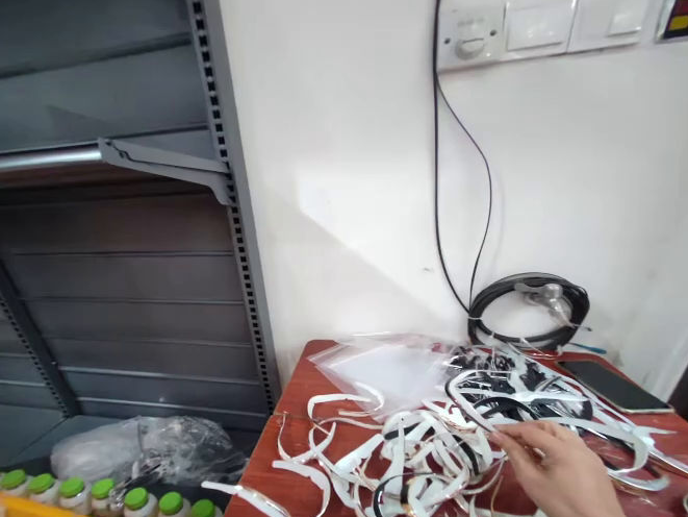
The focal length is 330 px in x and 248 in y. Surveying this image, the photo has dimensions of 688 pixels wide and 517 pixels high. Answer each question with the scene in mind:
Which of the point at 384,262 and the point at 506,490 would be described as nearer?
the point at 506,490

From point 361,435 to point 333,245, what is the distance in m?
0.448

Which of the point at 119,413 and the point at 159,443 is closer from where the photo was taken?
the point at 159,443

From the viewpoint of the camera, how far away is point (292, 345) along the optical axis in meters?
0.788

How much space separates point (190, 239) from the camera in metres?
0.701

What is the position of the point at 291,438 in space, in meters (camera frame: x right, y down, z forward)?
(-0.075, 0.347, 0.433)

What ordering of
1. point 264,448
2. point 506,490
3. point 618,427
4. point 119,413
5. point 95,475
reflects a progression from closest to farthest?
1. point 506,490
2. point 264,448
3. point 618,427
4. point 95,475
5. point 119,413

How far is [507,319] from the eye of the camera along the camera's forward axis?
0.712 meters

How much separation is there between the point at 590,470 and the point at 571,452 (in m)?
0.019

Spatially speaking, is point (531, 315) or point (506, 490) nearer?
point (506, 490)

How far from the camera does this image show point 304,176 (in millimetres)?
651

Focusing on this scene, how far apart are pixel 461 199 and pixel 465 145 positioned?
114mm

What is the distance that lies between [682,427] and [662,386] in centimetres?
18.3

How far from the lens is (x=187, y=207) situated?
666 millimetres

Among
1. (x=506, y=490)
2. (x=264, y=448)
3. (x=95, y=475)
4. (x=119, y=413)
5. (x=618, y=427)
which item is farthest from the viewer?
(x=119, y=413)

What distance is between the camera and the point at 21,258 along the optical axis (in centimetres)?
75.2

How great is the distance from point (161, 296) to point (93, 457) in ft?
1.892

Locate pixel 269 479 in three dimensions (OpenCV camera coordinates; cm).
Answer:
(-9.0, 35.7, 35.2)

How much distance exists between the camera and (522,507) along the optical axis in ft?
1.105

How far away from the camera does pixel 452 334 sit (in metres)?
0.731

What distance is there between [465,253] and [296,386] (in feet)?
1.508

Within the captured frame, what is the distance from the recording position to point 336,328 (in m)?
0.761

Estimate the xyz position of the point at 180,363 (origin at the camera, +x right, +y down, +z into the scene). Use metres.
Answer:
(-0.464, 0.393, 0.841)
